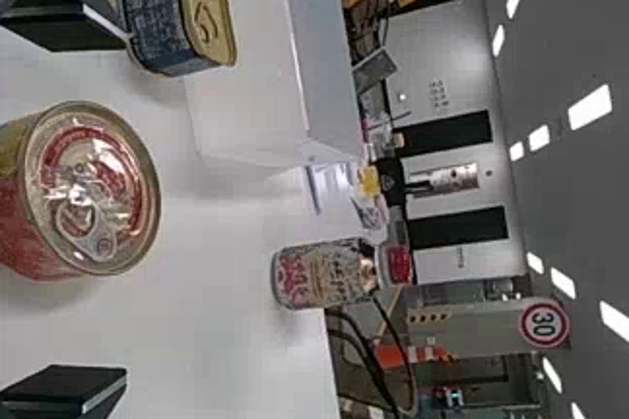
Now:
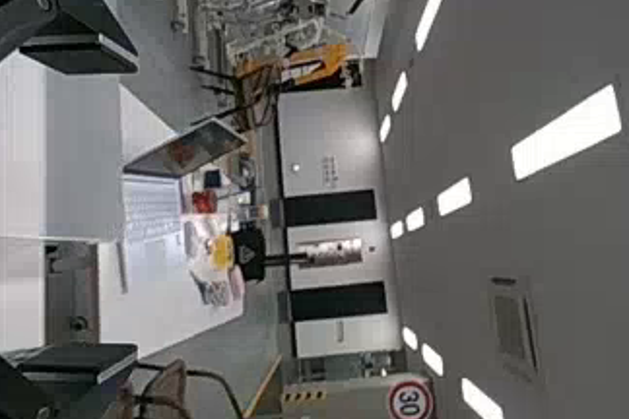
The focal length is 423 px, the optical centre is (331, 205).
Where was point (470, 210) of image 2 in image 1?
[610, 120]
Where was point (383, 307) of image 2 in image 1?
[504, 233]
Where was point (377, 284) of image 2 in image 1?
[496, 209]
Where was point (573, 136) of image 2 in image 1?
out of view
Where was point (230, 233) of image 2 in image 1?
[372, 163]
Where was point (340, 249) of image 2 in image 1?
[455, 175]
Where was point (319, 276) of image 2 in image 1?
[434, 204]
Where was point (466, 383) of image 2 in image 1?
[604, 305]
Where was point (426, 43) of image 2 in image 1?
out of view
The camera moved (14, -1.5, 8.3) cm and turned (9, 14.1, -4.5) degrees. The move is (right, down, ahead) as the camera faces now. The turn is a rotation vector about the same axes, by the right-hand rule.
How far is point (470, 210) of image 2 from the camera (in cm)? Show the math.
Match in image 1: (610, 120)
Lens distortion: small
With the camera's turn undone = (610, 120) rotated by (-9, -14.1, 4.5) degrees = (479, 209)
Disparity in x = 479 - 470 = 9 px, too small to triangulate
Depth ~ 432.5 cm
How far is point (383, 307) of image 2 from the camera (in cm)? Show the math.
Match in image 1: (504, 233)
Lens distortion: small
With the camera's turn undone = (504, 233) rotated by (-9, -14.1, 4.5) degrees = (389, 306)
Disparity in x = 389 - 383 = 6 px, too small to triangulate
Depth ~ 801.8 cm
